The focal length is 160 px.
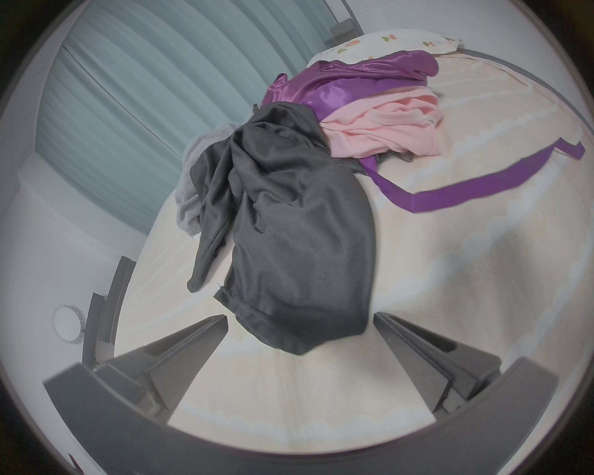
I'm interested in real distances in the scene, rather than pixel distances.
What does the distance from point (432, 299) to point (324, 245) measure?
0.08 meters

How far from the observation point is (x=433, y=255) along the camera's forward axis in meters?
0.09

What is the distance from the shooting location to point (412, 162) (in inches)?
4.73

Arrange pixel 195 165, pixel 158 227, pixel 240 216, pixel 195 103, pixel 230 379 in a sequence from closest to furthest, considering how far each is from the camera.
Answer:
pixel 230 379 < pixel 240 216 < pixel 195 165 < pixel 158 227 < pixel 195 103

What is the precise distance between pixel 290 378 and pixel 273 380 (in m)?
0.02

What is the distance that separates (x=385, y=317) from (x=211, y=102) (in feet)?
5.07

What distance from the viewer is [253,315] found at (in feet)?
0.41

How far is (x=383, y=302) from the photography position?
91mm

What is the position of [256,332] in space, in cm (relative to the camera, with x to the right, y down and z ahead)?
(-3.3, 7.9, 11.9)

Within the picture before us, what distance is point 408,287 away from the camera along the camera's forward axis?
87 millimetres

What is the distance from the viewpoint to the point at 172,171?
1.30m

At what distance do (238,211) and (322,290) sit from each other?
0.457ft

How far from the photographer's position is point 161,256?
41.5 centimetres

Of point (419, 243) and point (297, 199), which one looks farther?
point (297, 199)

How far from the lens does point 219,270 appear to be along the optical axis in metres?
0.20

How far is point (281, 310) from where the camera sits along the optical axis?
11.9 centimetres

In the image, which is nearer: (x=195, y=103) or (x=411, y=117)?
(x=411, y=117)

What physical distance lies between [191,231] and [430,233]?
348mm

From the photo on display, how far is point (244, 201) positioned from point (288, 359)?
0.541ft

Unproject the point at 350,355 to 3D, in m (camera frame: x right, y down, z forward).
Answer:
(0.034, 0.075, 0.085)

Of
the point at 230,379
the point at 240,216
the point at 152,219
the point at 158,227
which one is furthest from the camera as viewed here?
the point at 152,219

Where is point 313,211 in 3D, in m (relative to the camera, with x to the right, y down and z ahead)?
(0.014, -0.022, 0.129)

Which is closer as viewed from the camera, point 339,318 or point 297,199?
point 339,318
